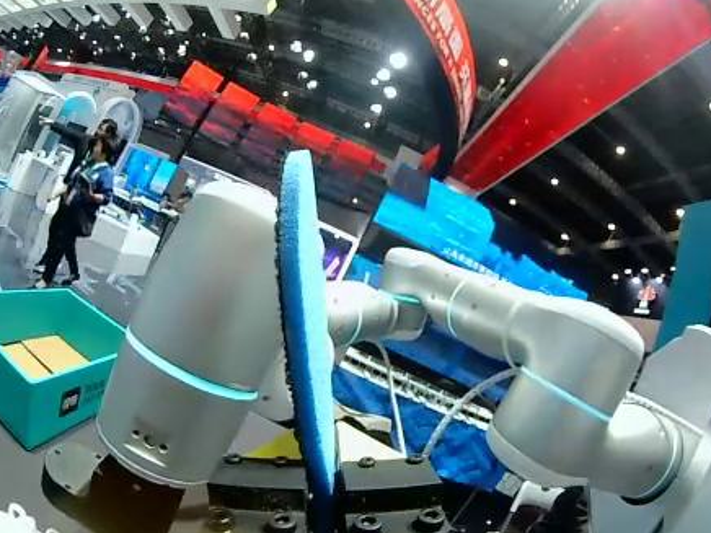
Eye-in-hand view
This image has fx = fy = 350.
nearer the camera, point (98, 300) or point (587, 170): Point (98, 300)
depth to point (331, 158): 6.70 m
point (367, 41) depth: 4.45 m
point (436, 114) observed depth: 5.13 m
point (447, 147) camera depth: 5.69 m
